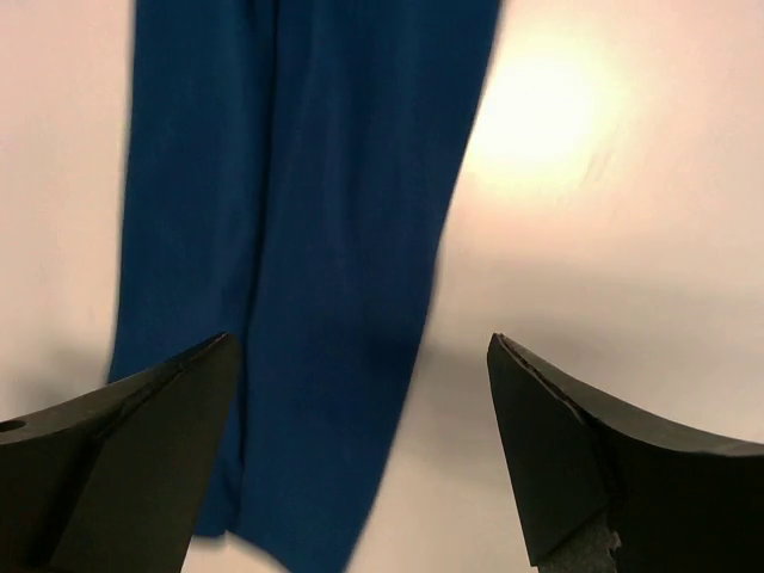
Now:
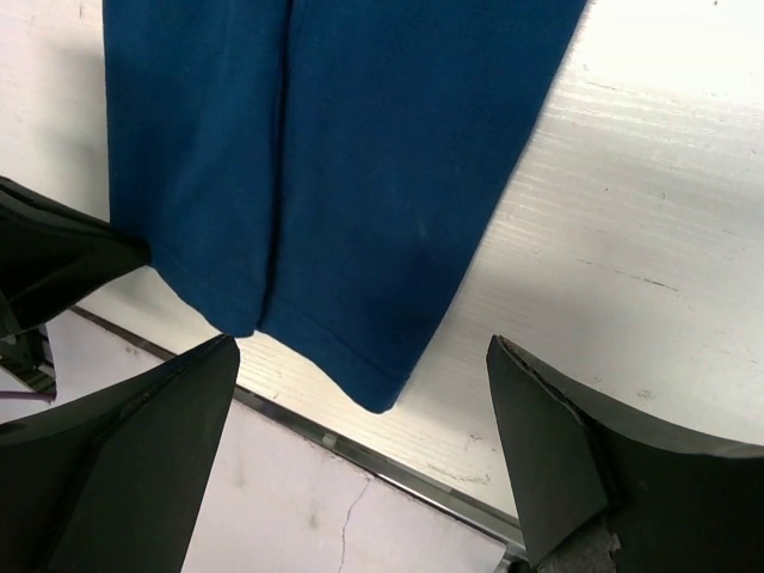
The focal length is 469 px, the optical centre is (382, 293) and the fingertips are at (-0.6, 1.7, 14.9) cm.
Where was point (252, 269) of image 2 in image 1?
[228, 475]
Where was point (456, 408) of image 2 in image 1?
out of view
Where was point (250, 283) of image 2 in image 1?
[225, 488]
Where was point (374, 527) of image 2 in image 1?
out of view
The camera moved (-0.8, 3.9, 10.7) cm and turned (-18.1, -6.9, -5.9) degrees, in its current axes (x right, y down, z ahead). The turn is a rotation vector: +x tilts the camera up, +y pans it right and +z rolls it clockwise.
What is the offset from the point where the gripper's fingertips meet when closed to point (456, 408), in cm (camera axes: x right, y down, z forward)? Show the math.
Match in image 1: out of view, so can't triangulate
Depth by eye: about 24.4 cm
Right of the camera = (x - centre x) * depth / focal length = (456 - 382) * 24.4 / 469 = 3.8 cm
Down from the camera = (y - centre y) * depth / focal length = (408 - 293) * 24.4 / 469 = 6.0 cm
Offset = (right, down, depth) - fingertips = (3.8, 6.0, 24.4) - (-0.6, 1.7, 14.9) = (4.4, 4.3, 9.5) cm
Between the fingers? no
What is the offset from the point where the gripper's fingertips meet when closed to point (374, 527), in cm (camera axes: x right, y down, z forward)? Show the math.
Match in image 1: out of view, so can't triangulate
Depth by eye: about 30.9 cm
Right of the camera = (x - centre x) * depth / focal length = (374 - 382) * 30.9 / 469 = -0.5 cm
Down from the camera = (y - centre y) * depth / focal length = (527 - 293) * 30.9 / 469 = 15.4 cm
Offset = (right, down, depth) - fingertips = (-0.5, 15.4, 30.9) - (-0.6, 1.7, 14.9) = (0.1, 13.7, 16.0) cm
Between the fingers? no
